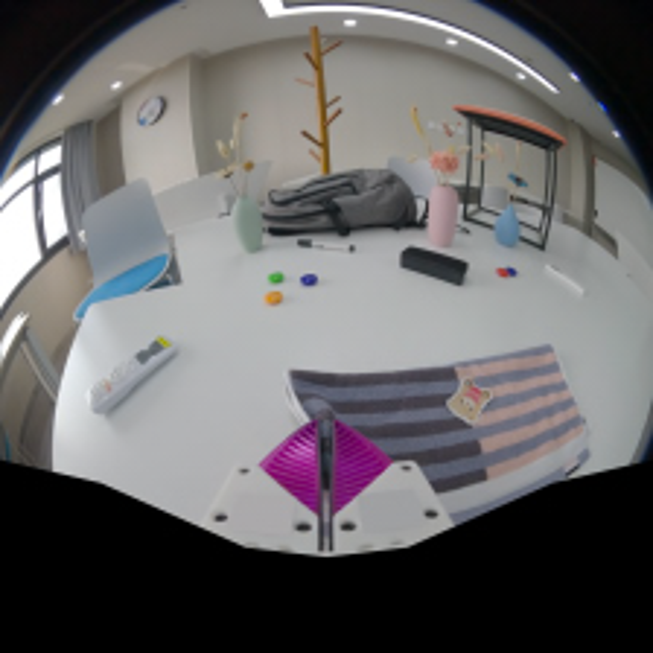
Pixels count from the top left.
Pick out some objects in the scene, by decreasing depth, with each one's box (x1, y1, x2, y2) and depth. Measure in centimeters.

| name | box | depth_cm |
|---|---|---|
| white chair | [481, 184, 510, 213] | 183.6 |
| white chair | [388, 157, 437, 201] | 137.7 |
| white chair | [155, 160, 271, 230] | 130.2 |
| gray backpack | [262, 169, 426, 236] | 60.3 |
| blue vase | [496, 204, 519, 248] | 55.2 |
| green vase | [230, 195, 262, 254] | 53.9 |
| pink vase | [429, 184, 458, 248] | 49.9 |
| black rectangular case | [399, 248, 469, 286] | 42.8 |
| small round magnet | [265, 292, 283, 306] | 39.8 |
| striped cloth | [289, 344, 589, 525] | 17.2 |

